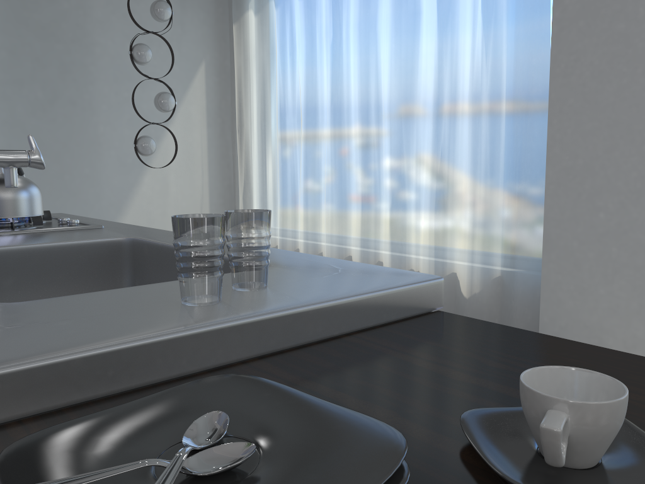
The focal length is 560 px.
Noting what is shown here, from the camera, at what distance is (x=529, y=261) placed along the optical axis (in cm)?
312

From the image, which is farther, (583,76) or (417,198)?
(417,198)

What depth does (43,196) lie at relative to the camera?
14.6 ft

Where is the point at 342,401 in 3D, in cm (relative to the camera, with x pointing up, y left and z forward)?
(-16, -2, 57)

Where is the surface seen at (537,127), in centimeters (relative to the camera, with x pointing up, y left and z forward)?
(62, -116, 302)

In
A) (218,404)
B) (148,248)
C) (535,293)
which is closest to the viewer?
(218,404)

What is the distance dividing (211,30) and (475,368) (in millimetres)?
5233

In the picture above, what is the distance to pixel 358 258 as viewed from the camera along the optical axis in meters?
4.12

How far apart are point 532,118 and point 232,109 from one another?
3.14m

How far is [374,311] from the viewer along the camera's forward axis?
84cm

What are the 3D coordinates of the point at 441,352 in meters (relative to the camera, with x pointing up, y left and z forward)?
(-0.14, -0.15, 0.72)

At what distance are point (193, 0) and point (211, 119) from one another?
1.07 metres

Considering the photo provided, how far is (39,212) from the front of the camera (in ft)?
5.86

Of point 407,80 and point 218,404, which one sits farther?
point 407,80

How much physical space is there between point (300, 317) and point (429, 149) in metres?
2.98

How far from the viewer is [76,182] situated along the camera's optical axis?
4604 mm

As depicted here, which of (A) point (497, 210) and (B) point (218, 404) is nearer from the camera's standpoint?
(B) point (218, 404)

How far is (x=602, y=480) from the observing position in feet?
1.30

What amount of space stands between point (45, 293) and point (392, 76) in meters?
2.84

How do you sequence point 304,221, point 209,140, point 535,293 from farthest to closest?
point 209,140 → point 304,221 → point 535,293

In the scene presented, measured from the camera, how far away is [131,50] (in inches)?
163

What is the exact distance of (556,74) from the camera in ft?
9.34

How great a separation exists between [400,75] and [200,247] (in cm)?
324
